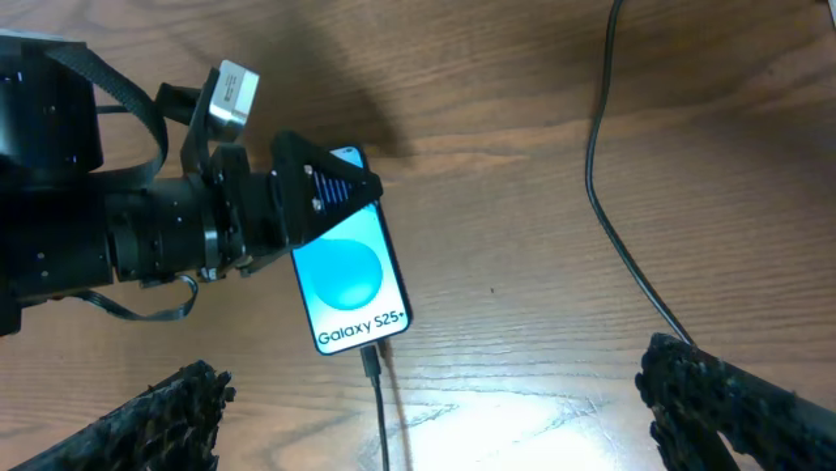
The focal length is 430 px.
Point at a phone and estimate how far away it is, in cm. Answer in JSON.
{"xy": [355, 301], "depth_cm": 32.7}
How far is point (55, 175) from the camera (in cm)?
19.3
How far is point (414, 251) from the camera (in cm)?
34.0
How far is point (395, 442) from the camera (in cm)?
33.7
